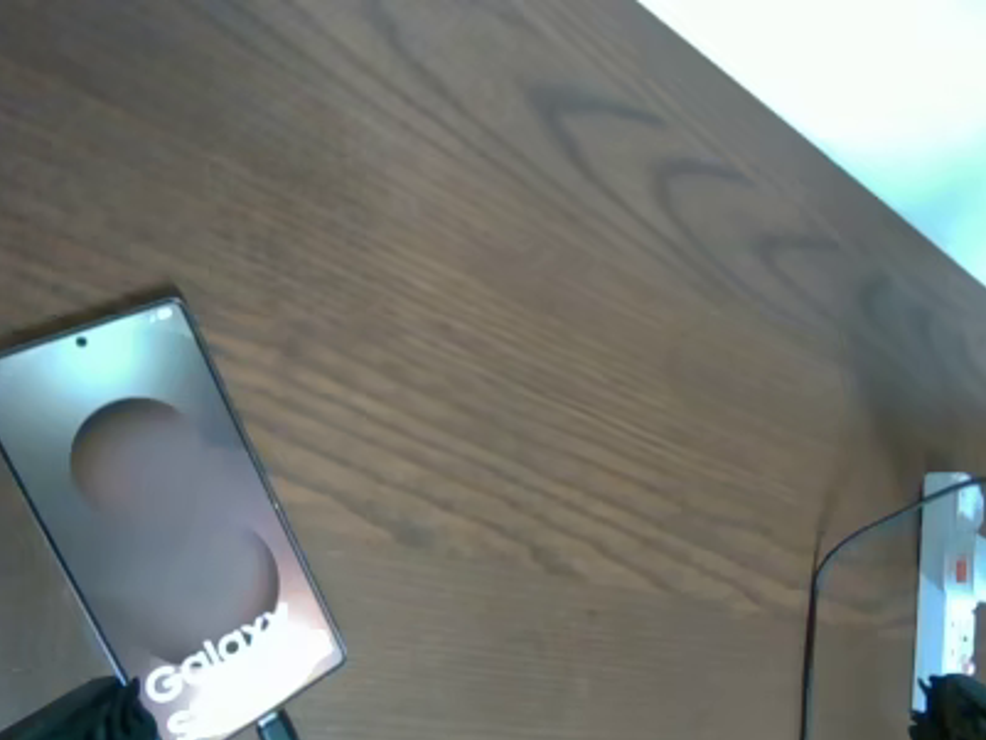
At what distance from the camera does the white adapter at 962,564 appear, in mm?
About 623 millimetres
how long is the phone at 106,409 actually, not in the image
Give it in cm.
About 16.2 centimetres
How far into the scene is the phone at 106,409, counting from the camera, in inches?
About 11.2 inches
